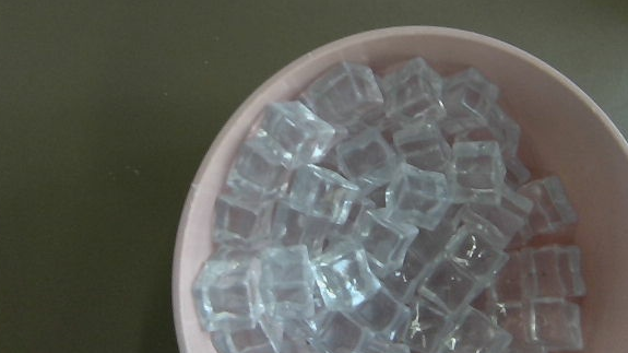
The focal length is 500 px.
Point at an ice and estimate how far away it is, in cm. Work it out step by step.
Location: (345, 280)
Endpoints: (331, 248), (357, 304)
Span in the image = √((357 − 331)² + (304 − 248)²) = 62 px
True span ≈ 2.7 cm
Depth = focal length × true span ÷ span in the image = 500 × 2.7 ÷ 62 = 21.8 cm
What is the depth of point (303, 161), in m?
0.227
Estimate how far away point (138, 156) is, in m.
0.289
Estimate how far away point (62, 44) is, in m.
0.292
